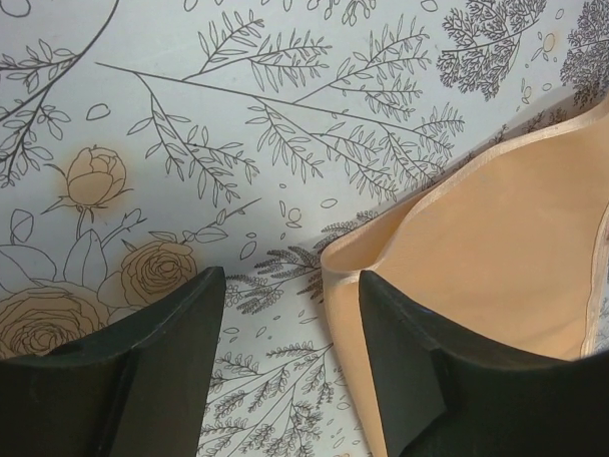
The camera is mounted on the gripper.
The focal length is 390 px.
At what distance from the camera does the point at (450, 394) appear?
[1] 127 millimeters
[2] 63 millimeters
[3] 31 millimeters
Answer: 2
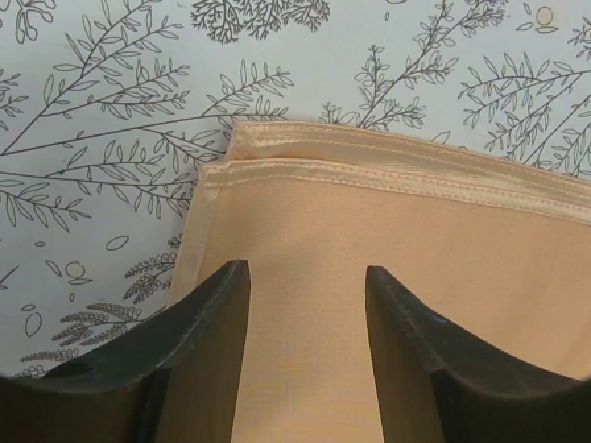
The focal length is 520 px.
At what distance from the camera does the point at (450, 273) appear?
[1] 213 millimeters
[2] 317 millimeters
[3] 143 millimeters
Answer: 1
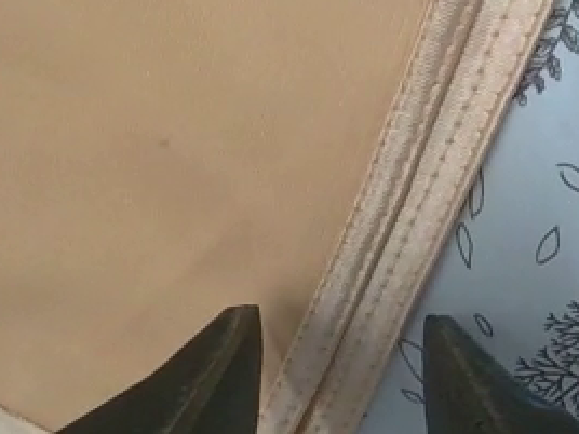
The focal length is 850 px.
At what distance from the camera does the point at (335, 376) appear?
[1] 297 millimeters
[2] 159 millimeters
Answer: 2
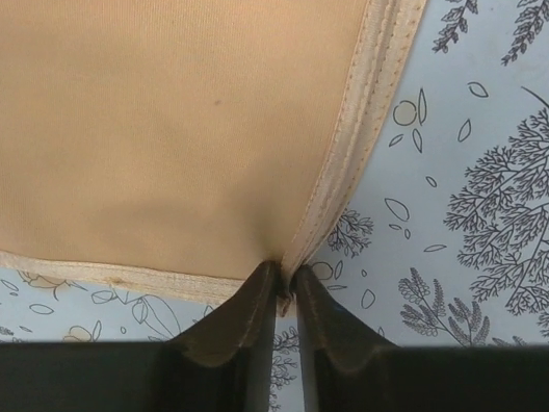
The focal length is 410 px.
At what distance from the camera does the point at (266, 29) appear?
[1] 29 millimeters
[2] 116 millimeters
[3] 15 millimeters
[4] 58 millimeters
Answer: 2
